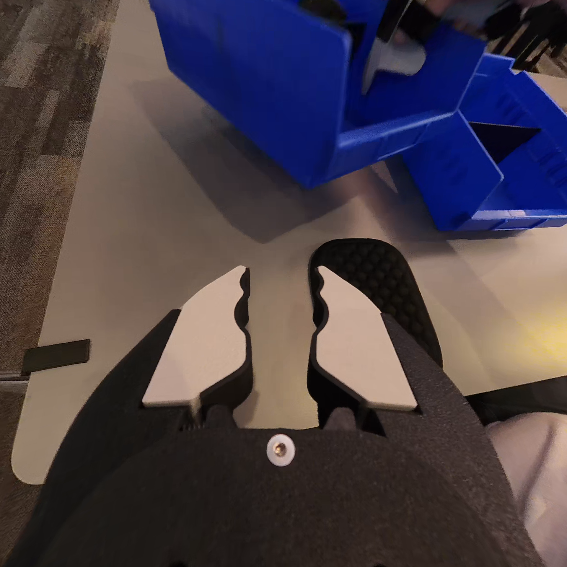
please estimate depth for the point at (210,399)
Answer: 0.064 m
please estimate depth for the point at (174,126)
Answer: 0.336 m
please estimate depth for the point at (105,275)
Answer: 0.237 m
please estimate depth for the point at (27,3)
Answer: 1.574 m
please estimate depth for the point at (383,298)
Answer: 0.265 m
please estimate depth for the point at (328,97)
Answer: 0.156 m
